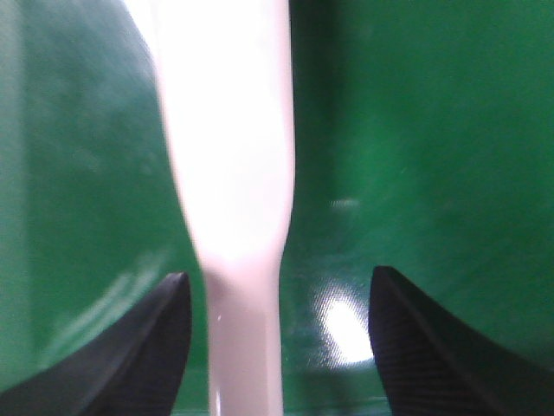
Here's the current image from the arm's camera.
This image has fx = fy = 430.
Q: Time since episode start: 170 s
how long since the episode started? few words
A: 170 s
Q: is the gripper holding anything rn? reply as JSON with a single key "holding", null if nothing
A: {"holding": null}
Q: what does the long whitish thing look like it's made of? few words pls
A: Looks like smooth plastic
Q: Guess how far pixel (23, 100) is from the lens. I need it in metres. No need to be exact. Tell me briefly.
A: Pixel (23, 100) has a depth from the camera of 0.19 meters.
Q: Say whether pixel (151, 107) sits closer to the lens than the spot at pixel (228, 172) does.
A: No
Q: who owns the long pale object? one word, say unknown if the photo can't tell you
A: Unknown
